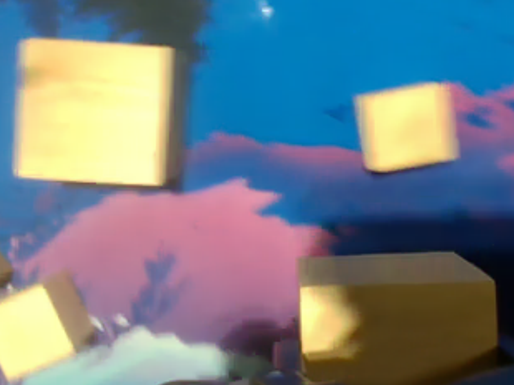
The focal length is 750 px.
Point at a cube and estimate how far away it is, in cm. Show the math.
Position in the image: (101, 90)
Edges: (96, 182), (104, 43)
Size in pixels = √((104 − 96)² + (182 − 43)²) = 139 px
True size ≈ 4.9 cm
Depth = focal length × true size / size in pixels = 750 × 4.9 / 139 = 26.4 cm
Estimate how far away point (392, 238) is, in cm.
31.3
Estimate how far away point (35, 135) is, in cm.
26.4
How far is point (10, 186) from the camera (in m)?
0.315
